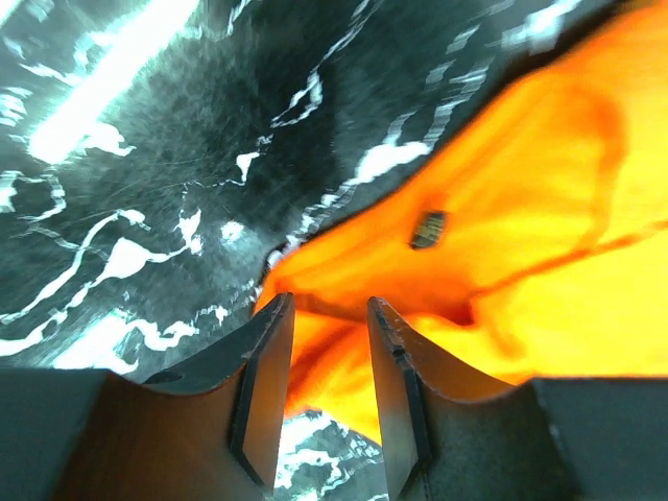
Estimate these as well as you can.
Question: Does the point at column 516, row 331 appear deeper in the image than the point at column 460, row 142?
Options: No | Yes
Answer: Yes

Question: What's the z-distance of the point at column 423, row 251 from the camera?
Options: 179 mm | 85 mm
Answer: 179 mm

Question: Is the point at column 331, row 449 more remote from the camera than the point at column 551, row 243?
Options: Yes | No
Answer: Yes

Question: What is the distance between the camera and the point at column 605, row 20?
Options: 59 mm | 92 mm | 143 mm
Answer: 143 mm

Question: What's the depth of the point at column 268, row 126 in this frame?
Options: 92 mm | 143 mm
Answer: 143 mm

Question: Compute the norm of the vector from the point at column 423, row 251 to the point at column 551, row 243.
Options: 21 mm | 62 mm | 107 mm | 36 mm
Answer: 62 mm

